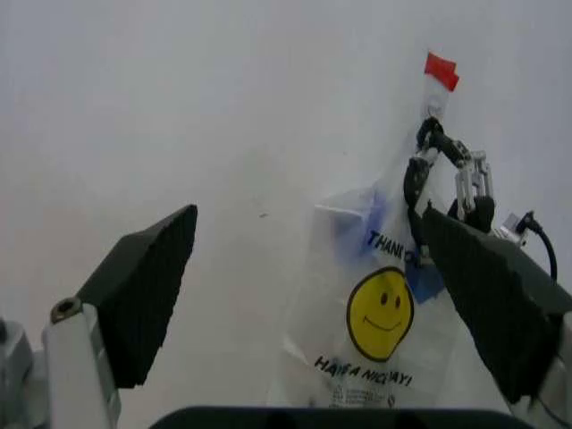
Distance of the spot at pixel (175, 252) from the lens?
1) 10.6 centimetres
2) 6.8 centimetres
1
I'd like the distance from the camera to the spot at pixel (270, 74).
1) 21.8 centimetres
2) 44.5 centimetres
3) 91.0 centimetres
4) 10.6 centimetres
2
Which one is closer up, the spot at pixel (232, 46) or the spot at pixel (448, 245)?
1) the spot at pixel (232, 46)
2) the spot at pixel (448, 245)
2
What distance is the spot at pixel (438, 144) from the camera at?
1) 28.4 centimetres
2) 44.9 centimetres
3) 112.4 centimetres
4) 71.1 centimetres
2
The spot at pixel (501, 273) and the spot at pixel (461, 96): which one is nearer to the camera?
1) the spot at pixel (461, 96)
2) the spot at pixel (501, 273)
2
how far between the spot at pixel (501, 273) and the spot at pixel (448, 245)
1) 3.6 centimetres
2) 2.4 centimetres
2
